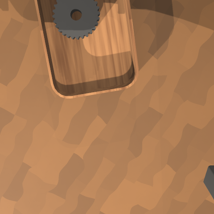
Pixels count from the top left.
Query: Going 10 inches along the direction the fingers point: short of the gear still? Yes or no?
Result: no
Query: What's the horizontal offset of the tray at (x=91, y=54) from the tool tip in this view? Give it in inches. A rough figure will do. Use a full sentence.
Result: The off-center distance of the tray from the gripper centerline is 1 inch right.
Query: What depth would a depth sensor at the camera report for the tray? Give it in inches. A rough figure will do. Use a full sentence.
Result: From the viewpoint of this photo, the tray is 13 inches away.
